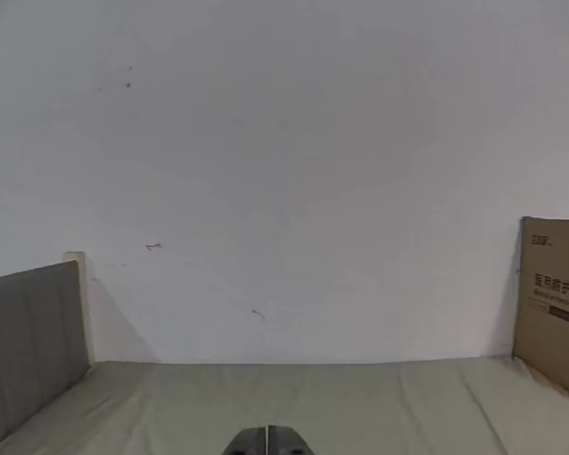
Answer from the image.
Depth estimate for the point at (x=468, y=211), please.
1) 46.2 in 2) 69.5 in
1

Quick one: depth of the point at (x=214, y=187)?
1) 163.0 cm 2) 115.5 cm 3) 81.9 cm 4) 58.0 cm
2

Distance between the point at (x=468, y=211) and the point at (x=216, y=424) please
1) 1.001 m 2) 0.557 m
1

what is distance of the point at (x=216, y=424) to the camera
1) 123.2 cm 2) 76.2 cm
2

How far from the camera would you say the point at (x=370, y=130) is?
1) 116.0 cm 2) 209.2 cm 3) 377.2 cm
1

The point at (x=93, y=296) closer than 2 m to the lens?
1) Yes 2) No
1

